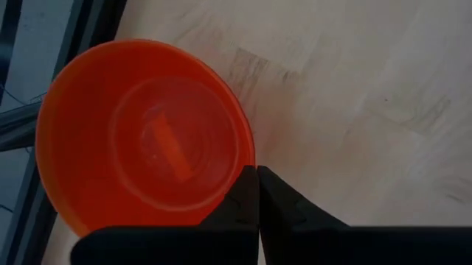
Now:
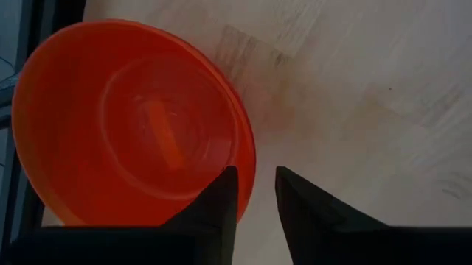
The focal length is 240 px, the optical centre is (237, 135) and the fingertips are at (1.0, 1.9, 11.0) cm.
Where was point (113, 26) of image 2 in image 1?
[138, 46]
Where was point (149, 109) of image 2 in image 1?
[157, 124]
